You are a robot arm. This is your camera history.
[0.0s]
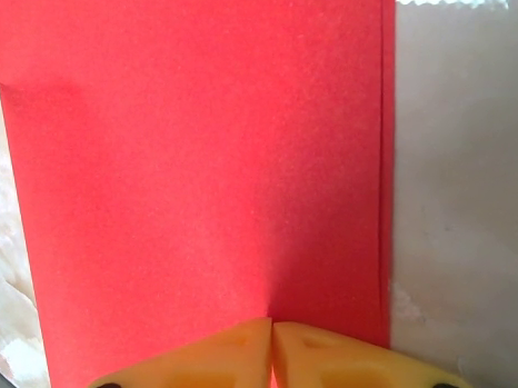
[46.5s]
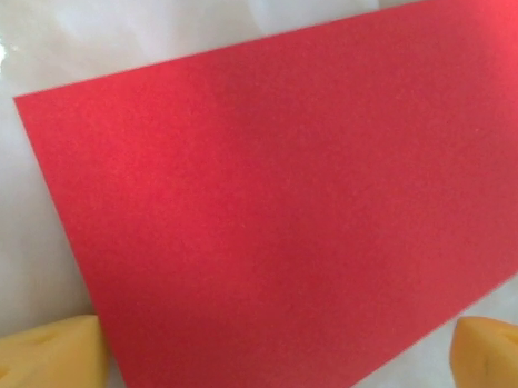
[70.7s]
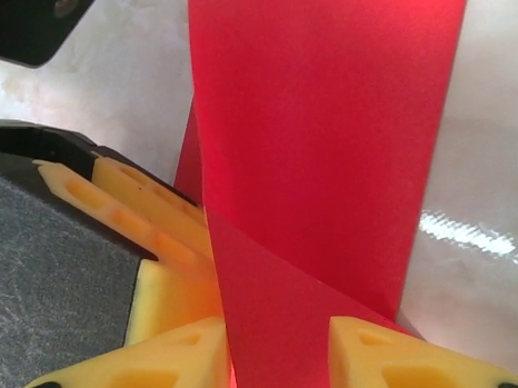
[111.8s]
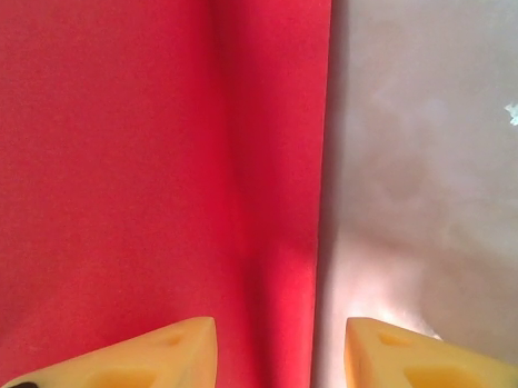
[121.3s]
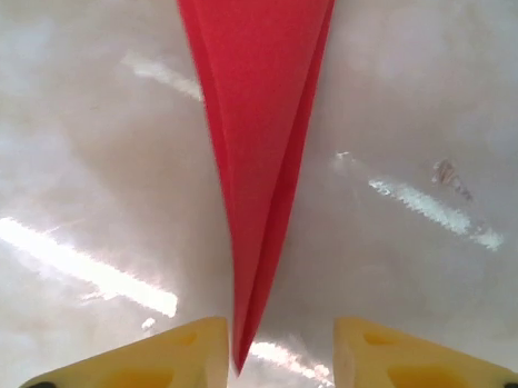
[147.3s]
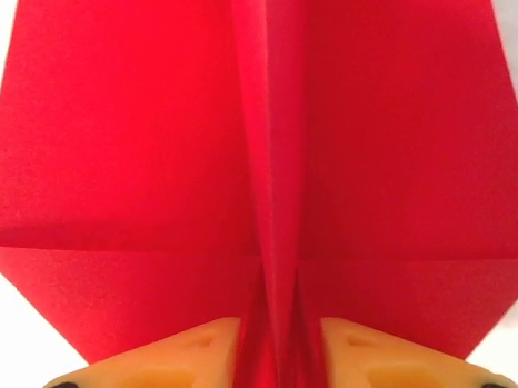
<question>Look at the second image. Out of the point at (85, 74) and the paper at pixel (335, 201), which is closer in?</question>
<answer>the point at (85, 74)</answer>
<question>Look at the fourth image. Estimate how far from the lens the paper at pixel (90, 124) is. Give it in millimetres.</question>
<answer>93 mm</answer>
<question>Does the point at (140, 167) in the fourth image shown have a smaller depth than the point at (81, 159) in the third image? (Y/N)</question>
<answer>Y</answer>
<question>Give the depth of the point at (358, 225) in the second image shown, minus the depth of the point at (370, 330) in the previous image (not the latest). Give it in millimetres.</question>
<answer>37 mm</answer>
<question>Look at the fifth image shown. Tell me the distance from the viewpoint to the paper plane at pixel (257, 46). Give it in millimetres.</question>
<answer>100 mm</answer>
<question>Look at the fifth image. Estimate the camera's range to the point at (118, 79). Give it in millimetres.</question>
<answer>106 mm</answer>
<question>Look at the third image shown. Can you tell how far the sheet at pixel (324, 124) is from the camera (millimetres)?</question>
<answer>127 mm</answer>
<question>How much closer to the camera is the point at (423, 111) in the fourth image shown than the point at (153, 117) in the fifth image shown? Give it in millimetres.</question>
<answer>20 mm</answer>
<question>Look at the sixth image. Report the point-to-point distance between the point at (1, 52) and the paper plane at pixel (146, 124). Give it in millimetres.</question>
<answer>39 mm</answer>
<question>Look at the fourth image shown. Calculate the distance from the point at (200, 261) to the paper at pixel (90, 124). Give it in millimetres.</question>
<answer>43 mm</answer>
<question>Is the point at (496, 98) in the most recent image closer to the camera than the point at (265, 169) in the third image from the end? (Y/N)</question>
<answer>Y</answer>
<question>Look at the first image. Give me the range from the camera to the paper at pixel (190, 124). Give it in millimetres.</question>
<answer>83 mm</answer>
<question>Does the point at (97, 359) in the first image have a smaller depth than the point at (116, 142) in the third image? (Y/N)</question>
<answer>Y</answer>
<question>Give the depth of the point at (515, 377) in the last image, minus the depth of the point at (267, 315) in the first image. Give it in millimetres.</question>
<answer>22 mm</answer>
